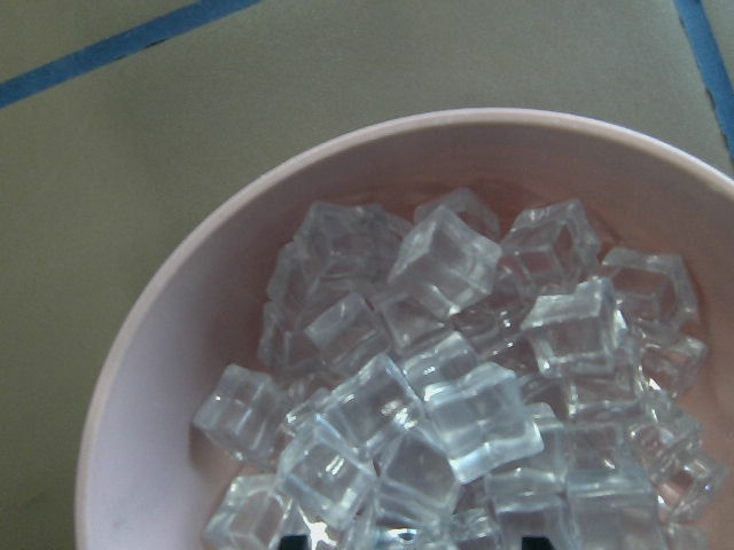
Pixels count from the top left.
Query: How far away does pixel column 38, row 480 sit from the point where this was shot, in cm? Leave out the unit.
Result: 23.5
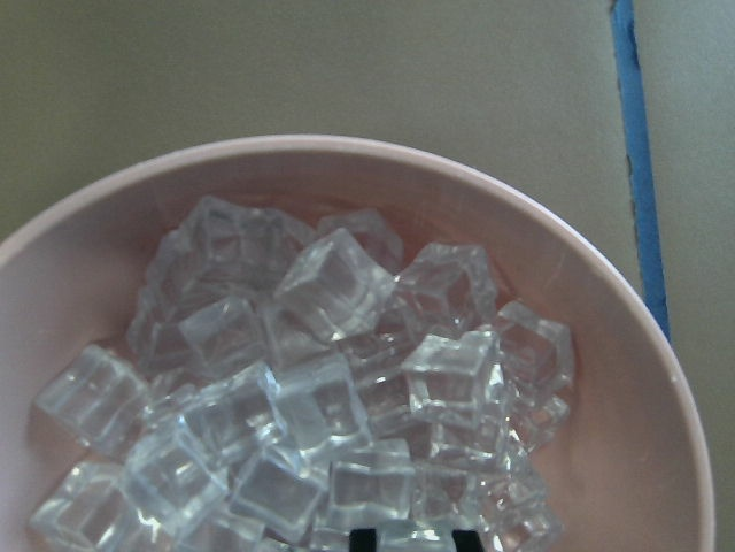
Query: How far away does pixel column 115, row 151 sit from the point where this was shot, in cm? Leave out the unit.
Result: 20.7
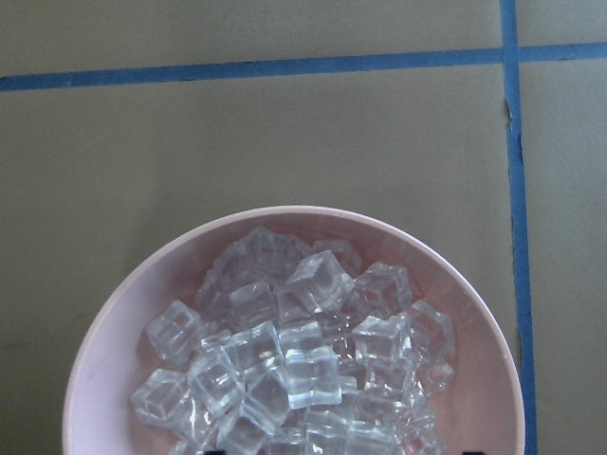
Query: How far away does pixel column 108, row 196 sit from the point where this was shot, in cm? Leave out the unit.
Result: 28.8
